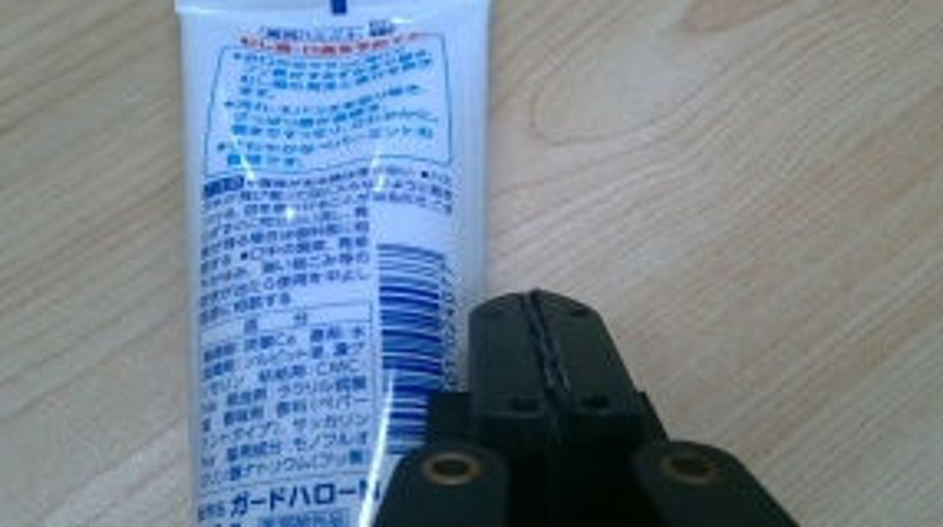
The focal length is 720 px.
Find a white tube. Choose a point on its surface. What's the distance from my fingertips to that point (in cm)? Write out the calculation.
Where the fingertips would meet: at (516, 326), depth ~ 11.2 cm
White tube: at (321, 248), depth ~ 11.4 cm
Ahead = object depth - fingertip depth = 11.4 - 11.2 = 0.2 cm
Right of the fingertips ~ -3.1 cm
Down from the fingertips ~ -1.2 cm
Total distance = sqrt(ahead**2 + right**2 + down**2) = sqrt(0.2**2 + (-3.1)**2 + (-1.2)**2) = 3.3 cm
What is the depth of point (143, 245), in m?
0.131
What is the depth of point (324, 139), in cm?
12.0
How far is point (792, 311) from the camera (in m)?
0.136
